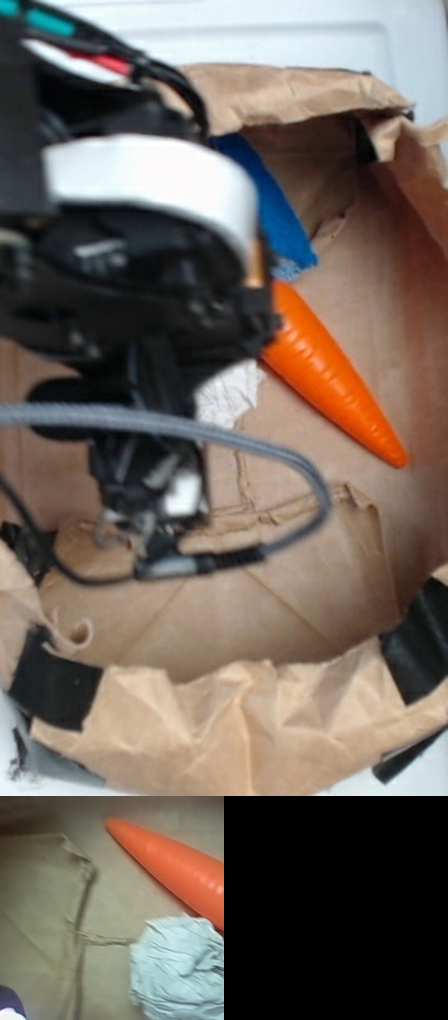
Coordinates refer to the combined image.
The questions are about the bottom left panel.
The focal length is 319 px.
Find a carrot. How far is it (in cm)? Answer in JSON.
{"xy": [189, 875], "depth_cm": 15.2}
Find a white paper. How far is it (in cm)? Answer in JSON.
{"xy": [191, 985], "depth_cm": 11.8}
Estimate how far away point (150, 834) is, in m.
0.163
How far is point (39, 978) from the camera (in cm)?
16.1
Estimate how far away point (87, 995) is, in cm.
15.9
